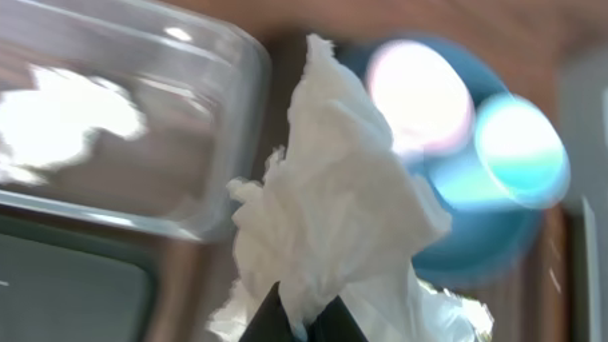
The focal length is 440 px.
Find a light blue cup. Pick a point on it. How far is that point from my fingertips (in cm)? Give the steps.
Where the fingertips would meet: at (294, 304), depth ~ 9.5 cm
Light blue cup: at (504, 174), depth ~ 33.6 cm
Ahead = object depth - fingertip depth = 33.6 - 9.5 = 24.1 cm
Right of the fingertips ~ 16.1 cm
Down from the fingertips ~ -1.5 cm
Distance = sqrt(ahead**2 + right**2 + down**2) = sqrt(24.1**2 + 16.1**2 + (-1.5)**2) = 29.0 cm
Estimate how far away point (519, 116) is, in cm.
33.5
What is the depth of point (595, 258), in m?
0.376
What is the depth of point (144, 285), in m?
0.302
